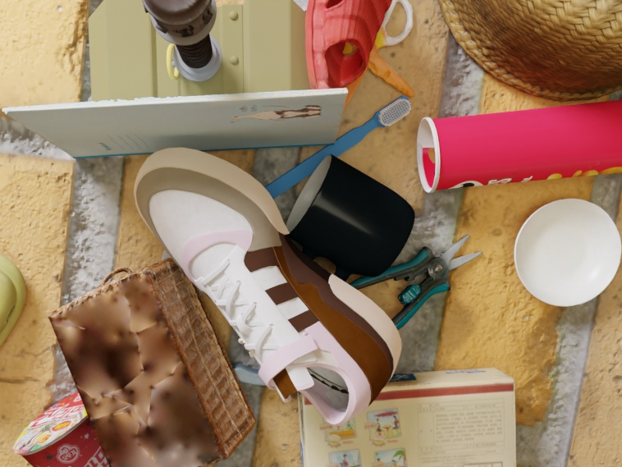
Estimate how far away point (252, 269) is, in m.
0.595
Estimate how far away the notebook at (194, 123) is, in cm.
63.3
